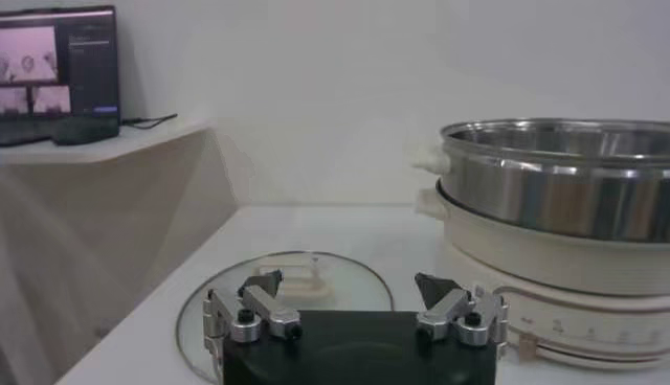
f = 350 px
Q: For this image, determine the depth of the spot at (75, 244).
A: Around 977 mm.
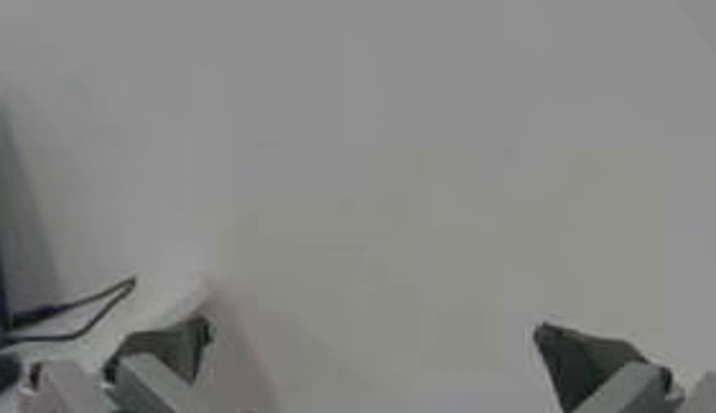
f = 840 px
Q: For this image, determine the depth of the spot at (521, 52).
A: Around 714 mm.
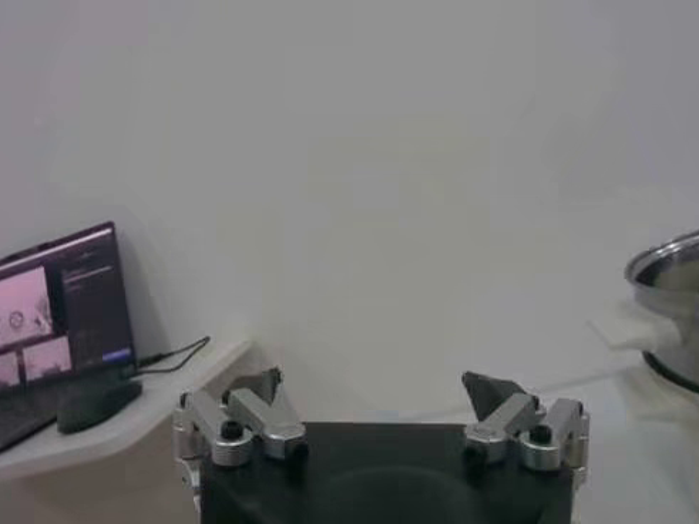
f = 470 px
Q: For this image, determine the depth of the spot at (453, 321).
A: Around 729 mm.
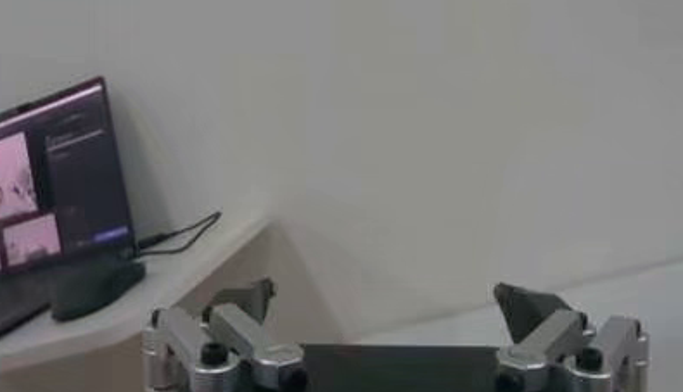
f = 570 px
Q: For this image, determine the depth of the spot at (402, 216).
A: Around 772 mm.
